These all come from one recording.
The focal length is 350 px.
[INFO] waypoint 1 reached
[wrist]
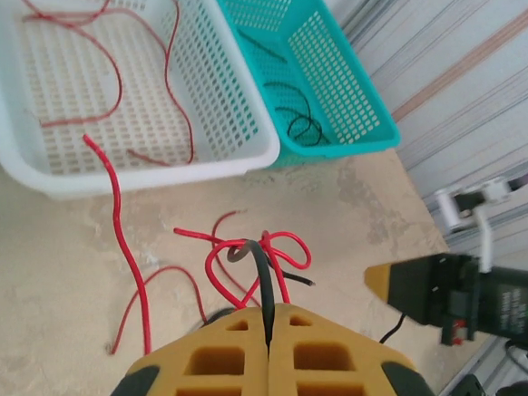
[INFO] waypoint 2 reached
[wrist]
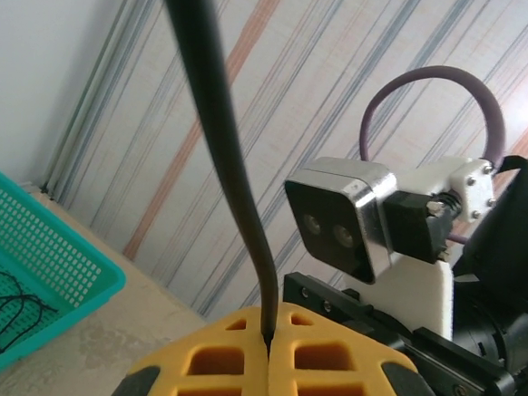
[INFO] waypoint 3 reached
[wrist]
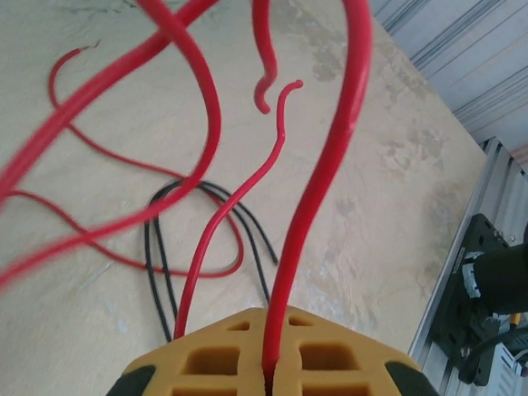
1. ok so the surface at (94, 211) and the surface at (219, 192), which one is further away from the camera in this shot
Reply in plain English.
The surface at (219, 192) is further.
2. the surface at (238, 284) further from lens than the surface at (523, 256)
No
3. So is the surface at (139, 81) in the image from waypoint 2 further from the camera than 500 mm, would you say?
Yes
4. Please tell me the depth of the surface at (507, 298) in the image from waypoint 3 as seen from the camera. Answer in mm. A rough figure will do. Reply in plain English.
The camera is 328 mm from the surface at (507, 298) in the image from waypoint 3.
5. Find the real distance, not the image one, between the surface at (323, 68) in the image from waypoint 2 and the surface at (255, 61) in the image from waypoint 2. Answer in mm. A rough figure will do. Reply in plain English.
The distance is about 134 mm.
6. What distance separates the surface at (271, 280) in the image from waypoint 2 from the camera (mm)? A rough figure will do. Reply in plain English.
Roughly 68 mm from the viewpoint.
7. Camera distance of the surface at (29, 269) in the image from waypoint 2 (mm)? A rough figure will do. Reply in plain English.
I'd estimate 586 mm.
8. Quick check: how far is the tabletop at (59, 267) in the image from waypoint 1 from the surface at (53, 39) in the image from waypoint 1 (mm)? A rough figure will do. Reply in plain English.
Somewhere around 280 mm.
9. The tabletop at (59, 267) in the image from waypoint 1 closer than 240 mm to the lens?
No
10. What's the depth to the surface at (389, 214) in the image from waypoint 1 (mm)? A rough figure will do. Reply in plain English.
Estimated at 642 mm.
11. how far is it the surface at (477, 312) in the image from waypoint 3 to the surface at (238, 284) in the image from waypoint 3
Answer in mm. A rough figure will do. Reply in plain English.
Approximately 252 mm.
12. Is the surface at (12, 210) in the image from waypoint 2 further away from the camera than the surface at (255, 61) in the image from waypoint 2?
No
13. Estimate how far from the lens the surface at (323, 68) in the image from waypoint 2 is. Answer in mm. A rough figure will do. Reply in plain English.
The depth is 660 mm.
